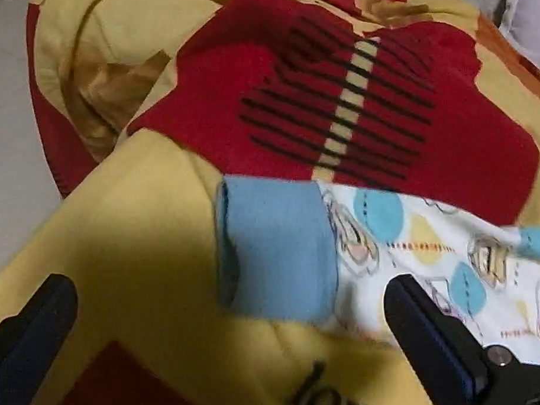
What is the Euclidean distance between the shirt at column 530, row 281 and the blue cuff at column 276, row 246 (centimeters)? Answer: About 17.2 centimeters apart.
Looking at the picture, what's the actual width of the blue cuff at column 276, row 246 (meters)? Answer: That'd be about 0.049 meters.
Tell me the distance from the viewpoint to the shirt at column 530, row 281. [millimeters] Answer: 159 millimeters, roughly.
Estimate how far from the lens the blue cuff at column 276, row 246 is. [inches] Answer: 5.5 inches from the camera.
